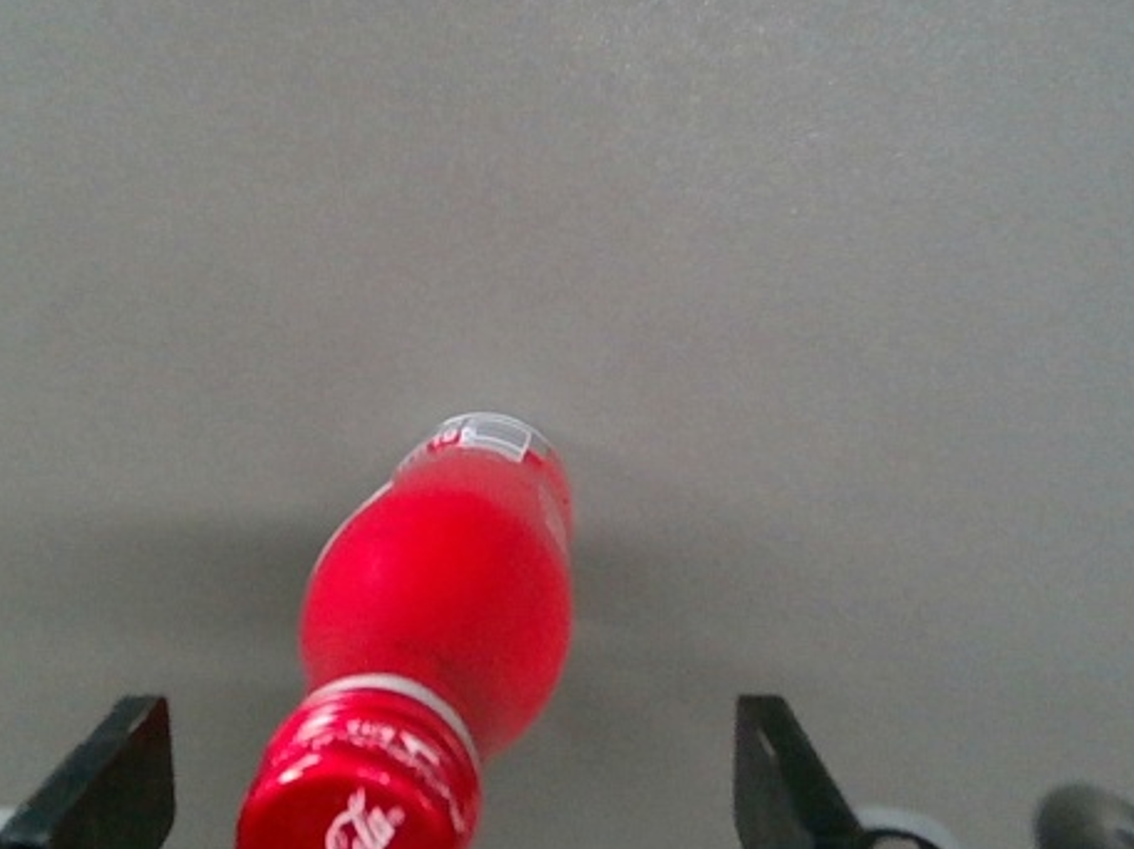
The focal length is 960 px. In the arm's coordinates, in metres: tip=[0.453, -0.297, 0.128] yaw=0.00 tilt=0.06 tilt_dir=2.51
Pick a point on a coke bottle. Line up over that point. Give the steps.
Coke bottle: at (437, 631)
Spot straight below the gripper: (442, 712)
Gap right in the image ≈ 0.002 m
Gap up in the image ≈ 0.021 m
Image right, in the arm's axes = (cos(yaw), sin(yaw)) = (cos(0.00), sin(0.00)) = (1.000, 0.000)
Image up, in the arm's axes = (-sin(yaw), cos(yaw)) = (0.000, 1.000)
Move = gap right × image right + gap up × image up = 0.002 × (1.000, 0.000) + 0.021 × (0.000, 1.000) = (0.002, 0.021) m
Target = tip + move = (0.453, -0.297) + (0.002, 0.021) = (0.455, -0.276) m
Length of the move = √(0.002² + 0.021²) = 0.021 m
Lined up before the move (within 0.02 m)? 0.021 ≥ 0.02, so no
